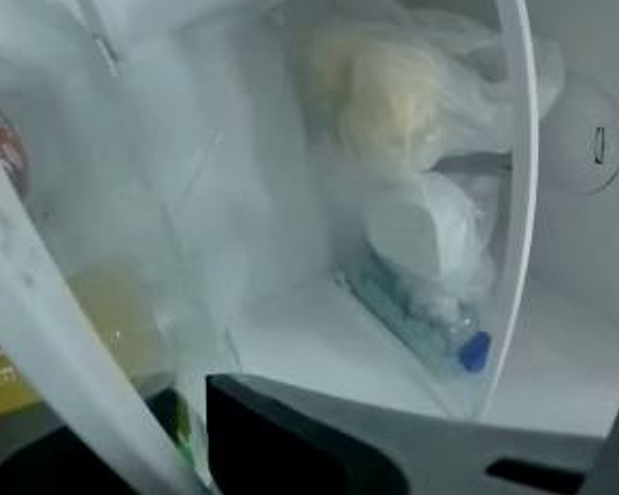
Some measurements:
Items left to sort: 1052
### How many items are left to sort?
There are 1052 items left to sort.

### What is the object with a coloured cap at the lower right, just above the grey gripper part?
It is a clear plastic bottle with a blue cap.

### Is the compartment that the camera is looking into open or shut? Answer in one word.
Open

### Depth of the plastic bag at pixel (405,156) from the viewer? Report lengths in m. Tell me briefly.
Seen from the camera, the plastic bag at pixel (405,156) lies at a depth of 0.28m.

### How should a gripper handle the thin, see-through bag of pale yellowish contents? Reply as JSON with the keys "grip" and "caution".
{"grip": "gentle, around the filled part of the bag", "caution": "avoid tearing the thin plastic or squashing the contents"}

